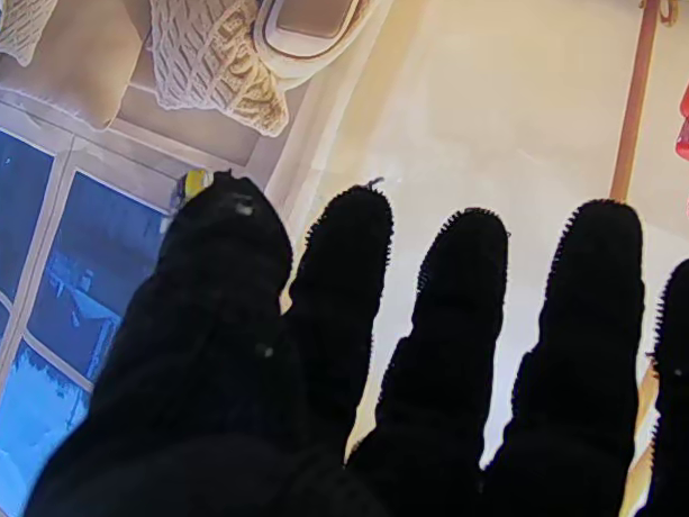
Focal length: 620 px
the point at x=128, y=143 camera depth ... 680 millimeters
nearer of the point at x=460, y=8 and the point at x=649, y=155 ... the point at x=649, y=155
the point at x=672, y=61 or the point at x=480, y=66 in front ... the point at x=672, y=61
